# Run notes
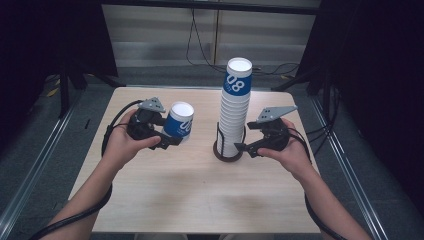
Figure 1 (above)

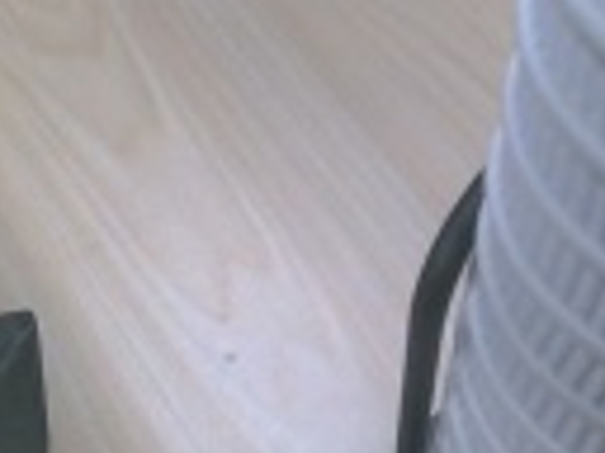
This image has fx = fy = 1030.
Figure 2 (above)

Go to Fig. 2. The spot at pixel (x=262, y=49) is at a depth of 0.40 m.
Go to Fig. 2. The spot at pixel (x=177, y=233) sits 0.34 m from the camera.
